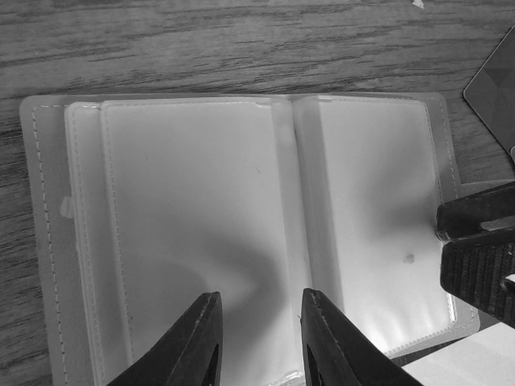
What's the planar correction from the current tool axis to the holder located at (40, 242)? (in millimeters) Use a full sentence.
Depth aside, aligning with the holder located at (40, 242) needs a move of 67 mm to the left and 19 mm up.
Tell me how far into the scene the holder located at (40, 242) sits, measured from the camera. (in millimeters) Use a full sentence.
The camera is separated from the holder located at (40, 242) by 93 mm.
